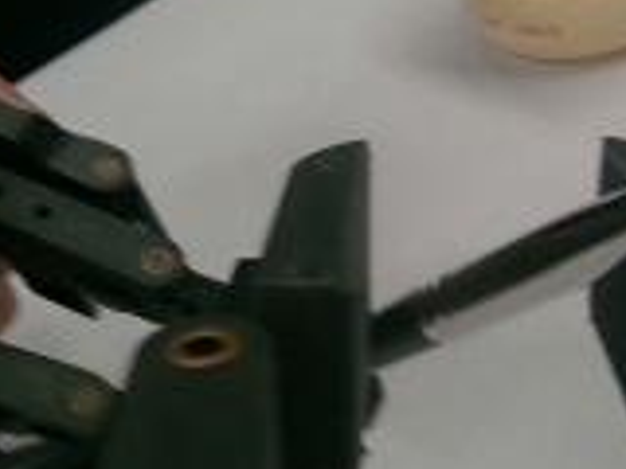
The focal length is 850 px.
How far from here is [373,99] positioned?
0.345 meters

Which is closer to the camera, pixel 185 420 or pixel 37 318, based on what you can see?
pixel 185 420

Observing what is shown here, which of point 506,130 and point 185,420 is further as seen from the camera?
point 506,130

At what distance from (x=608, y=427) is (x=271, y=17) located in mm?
299

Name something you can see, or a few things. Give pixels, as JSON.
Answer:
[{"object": "slim brush", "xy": [616, 220]}]

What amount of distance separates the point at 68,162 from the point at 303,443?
0.103 meters

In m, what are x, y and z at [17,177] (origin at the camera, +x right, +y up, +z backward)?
(-0.054, 0.011, -0.164)

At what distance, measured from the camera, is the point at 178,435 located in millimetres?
63

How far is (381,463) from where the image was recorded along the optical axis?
0.223 m

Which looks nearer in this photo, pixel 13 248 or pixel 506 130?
pixel 13 248

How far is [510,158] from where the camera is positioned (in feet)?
0.930

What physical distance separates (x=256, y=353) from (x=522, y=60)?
10.83 inches

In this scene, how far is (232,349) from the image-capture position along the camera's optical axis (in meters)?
0.072

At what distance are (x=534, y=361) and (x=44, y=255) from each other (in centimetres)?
12.6

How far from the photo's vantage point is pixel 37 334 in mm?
326

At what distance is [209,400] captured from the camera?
6.6 cm

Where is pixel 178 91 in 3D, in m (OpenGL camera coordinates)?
(-0.064, 0.070, -0.419)

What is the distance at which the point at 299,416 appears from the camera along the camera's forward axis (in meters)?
0.079
